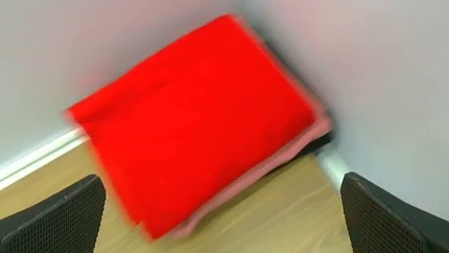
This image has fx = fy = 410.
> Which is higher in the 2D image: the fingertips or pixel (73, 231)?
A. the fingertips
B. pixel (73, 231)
A. the fingertips
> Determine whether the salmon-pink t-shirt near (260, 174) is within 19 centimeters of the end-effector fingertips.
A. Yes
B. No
B. No
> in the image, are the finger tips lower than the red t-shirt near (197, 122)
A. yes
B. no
A. yes
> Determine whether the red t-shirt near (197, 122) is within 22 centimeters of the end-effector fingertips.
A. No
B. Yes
A. No
